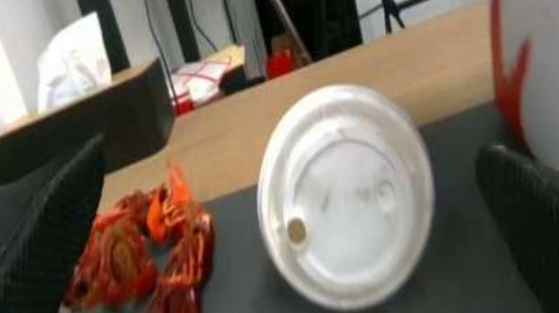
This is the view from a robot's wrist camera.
- measured depth of the white lid at x=347, y=189 (millimetres): 225
- the white lid at x=347, y=189 measured width (millimetres): 89
